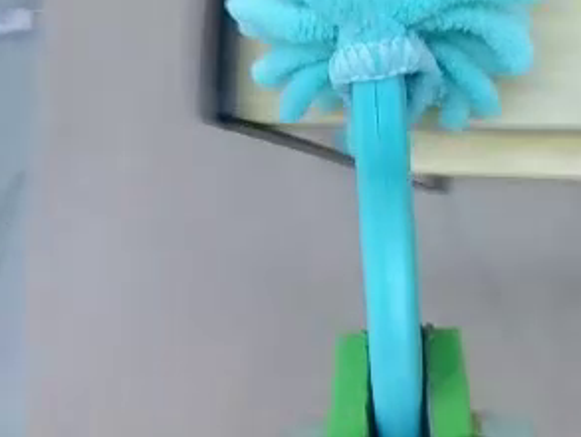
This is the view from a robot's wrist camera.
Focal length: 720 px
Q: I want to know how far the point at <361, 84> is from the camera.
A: 4.7 inches
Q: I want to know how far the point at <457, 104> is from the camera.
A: 5.2 inches
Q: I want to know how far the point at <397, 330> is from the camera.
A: 4.8 inches
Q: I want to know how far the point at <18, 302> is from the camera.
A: 69.7 inches
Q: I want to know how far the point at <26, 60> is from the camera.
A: 70.3 inches
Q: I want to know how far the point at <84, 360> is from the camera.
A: 25.4 inches
